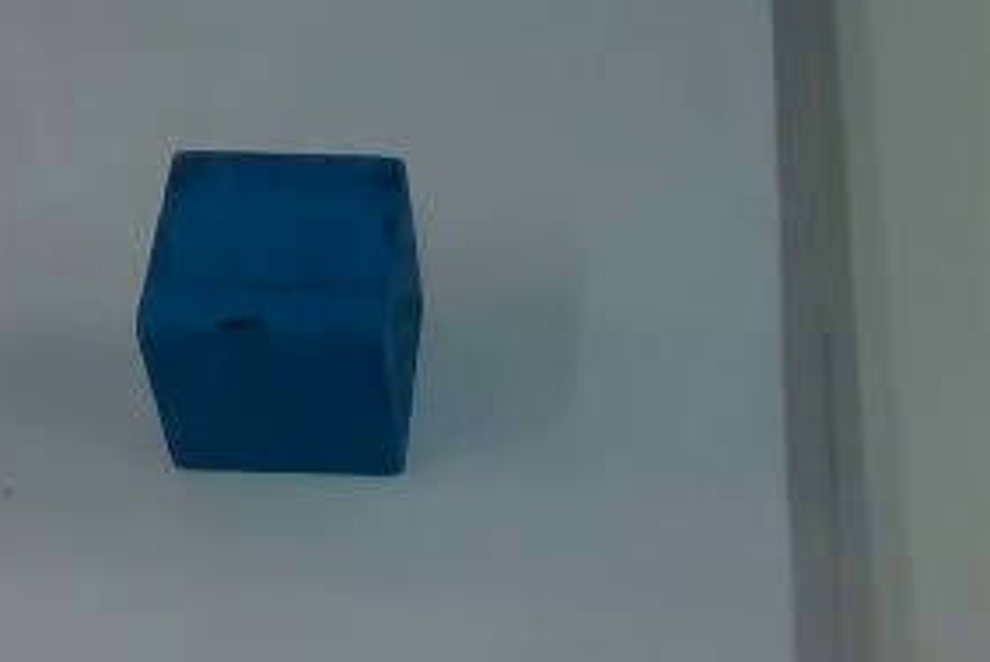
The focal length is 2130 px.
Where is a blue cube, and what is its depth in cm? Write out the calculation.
Pixel: (278, 320)
Opposite edges: (275, 472), (284, 157)
Size in the image = √((284 - 275)² + (472 - 157)²) = 315 px
Real size ≈ 6.7 cm
Distance = focal length · real size / size in the image = 2130 · 6.7 / 315 = 45.3 cm
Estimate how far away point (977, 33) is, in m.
0.55
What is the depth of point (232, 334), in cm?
42.0
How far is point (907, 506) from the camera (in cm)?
45.8
